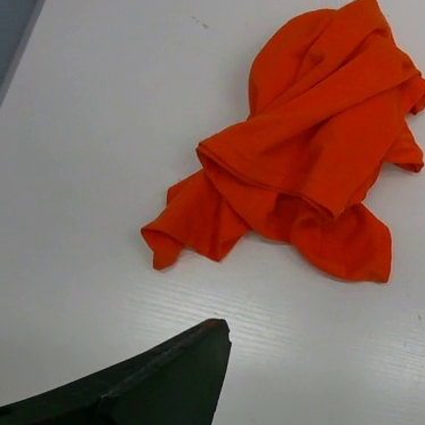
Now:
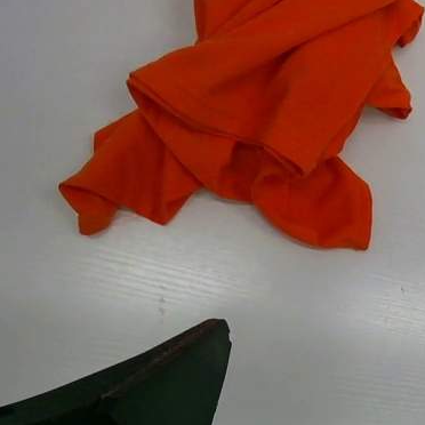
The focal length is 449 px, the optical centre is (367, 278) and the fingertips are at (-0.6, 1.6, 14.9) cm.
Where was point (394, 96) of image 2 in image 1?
[409, 154]
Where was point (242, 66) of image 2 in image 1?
[286, 135]
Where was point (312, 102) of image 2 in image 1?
[341, 160]
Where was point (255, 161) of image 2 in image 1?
[294, 209]
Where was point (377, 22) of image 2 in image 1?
[393, 96]
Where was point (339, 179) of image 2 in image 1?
[363, 223]
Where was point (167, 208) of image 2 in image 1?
[221, 247]
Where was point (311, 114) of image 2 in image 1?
[340, 170]
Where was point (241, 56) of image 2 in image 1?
[285, 127]
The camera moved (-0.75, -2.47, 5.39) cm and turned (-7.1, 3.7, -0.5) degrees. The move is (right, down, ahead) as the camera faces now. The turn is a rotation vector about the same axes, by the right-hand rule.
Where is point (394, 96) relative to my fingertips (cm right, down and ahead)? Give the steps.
Same point in image 1: (409, 154)
Lens distortion: small
Without the rotation = (409, 154) rotated by (7.1, -3.7, 0.5) degrees = (382, 93)
Shift in x = 382 - 394 = -12 px
Pixels from centre = 382 - 367 = 15 px
Depth = (focal length * move right - pixels from centre * move ahead) / shift = (449 * (-0.75) - 15 * 5.39) / (-12) = (-336.75 - 80.85) / (-12) = -417.6 / (-12) = 34.8 cm
Right of the camera = (x - centre x) * depth / focal length = (394 - 367) * 34.8 / 449 = 2.1 cm
Down from the camera = (y - centre y) * depth / focal length = (96 - 278) * 34.8 / 449 = -14.1 cm
From the fingertips = (right, down, depth) - fingertips = (2.1, -14.1, 34.8) - (-0.6, 1.6, 14.9) = (2.7, -15.7, 19.9) cm
Between the fingers? no
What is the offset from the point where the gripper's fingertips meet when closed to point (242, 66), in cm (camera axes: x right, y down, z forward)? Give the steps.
Same point in image 1: (286, 135)
Lens distortion: small
Without the rotation = (286, 135) rotated by (7.1, -3.7, 0.5) degrees = (252, 67)
Shift in x = 252 - 242 = 10 px
Pixels from centre = 252 - 367 = -115 px
Depth = (focal length * move right - pixels from centre * move ahead) / shift = (449 * (-0.75) - (-115) * 5.39) / 10 = (-336.75 - (-619.85)) / 10 = 283.1 / 10 = 28.3 cm
Right of the camera ≈ -8.0 cm
Down from the camera ≈ -13.5 cm
From the fingertips = (right, down, depth) - fingertips = (-8.0, -13.5, 28.3) - (-0.6, 1.6, 14.9) = (-7.4, -15.1, 13.4) cm
Between the fingers? no
